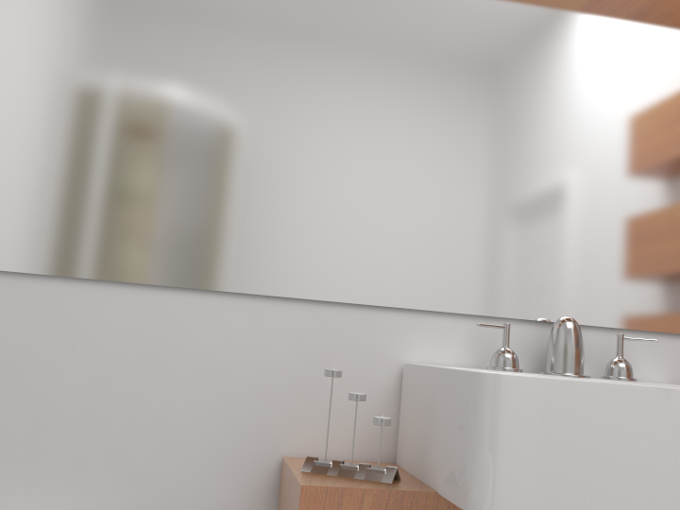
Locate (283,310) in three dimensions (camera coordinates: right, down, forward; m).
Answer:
(-0.12, 0.12, 1.83)

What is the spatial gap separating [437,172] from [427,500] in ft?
2.48

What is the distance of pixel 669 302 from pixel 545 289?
0.31 meters

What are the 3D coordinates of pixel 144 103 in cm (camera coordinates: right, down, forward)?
(-42, -33, 182)

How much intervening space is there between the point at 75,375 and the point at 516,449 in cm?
93

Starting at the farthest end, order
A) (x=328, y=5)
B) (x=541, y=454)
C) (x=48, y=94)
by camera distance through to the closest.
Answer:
(x=328, y=5) > (x=48, y=94) > (x=541, y=454)

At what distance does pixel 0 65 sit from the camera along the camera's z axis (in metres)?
1.78

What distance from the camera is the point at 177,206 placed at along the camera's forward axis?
1.81 meters

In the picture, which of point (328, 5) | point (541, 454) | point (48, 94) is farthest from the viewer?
point (328, 5)

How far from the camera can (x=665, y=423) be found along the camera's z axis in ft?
4.47

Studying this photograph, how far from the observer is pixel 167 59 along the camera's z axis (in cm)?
184

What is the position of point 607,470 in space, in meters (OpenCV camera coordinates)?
(0.43, 0.35, 1.34)

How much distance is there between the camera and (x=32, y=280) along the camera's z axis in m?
1.76

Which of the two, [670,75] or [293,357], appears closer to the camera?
[293,357]

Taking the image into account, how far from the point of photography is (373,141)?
1.89 metres

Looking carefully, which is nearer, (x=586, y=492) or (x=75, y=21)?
(x=586, y=492)

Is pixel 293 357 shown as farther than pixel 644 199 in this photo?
No

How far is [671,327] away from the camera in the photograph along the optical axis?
1.96m

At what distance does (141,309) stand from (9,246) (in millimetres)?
292

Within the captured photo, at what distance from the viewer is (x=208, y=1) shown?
1.87 meters

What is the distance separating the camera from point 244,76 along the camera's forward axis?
6.11 ft

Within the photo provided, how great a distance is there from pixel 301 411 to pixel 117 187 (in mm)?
617

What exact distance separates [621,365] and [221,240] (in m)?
0.92
